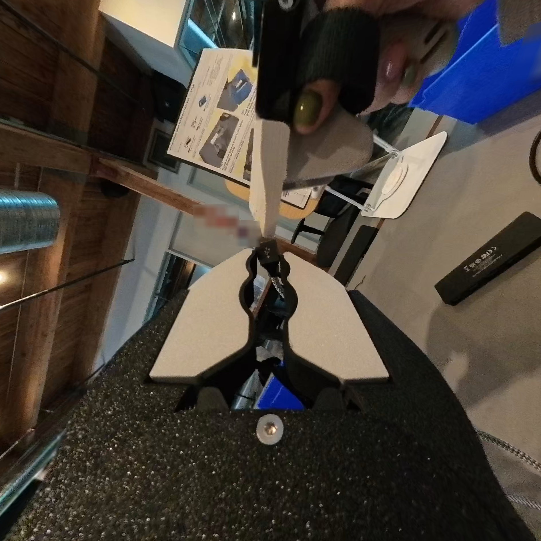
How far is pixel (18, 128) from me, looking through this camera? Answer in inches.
Pixel (18, 128) sits about 72.1 inches away.
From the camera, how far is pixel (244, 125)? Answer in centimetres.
Somewhere near 54.1 centimetres.
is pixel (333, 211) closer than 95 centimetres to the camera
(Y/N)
N
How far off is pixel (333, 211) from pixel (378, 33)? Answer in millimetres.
About 1840 millimetres, straight-line.
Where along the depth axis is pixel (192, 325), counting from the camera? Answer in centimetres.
7.8 centimetres or so.
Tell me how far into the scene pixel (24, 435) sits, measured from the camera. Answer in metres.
Approximately 3.541 metres.
